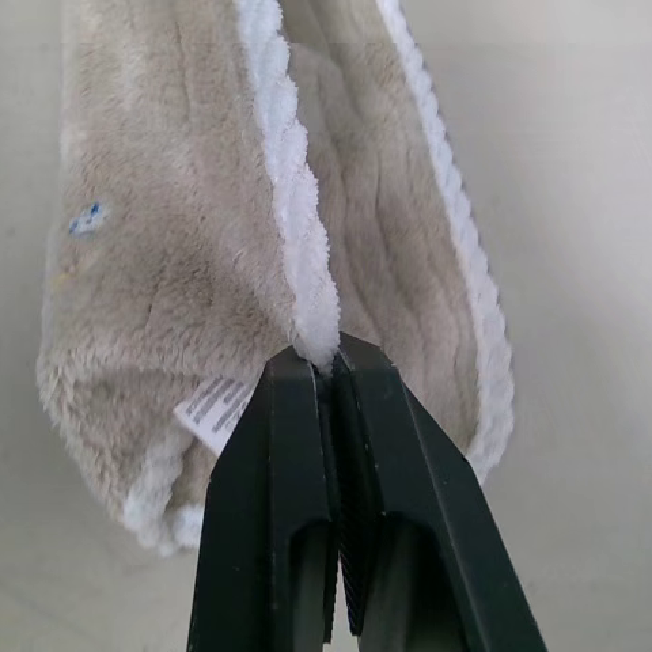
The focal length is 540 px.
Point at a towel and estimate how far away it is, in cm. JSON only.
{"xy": [265, 200], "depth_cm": 9.9}
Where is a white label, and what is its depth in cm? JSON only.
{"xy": [211, 413], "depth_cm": 10.6}
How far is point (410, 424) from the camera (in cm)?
6.7
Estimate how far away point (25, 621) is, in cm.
12.1
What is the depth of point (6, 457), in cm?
12.5
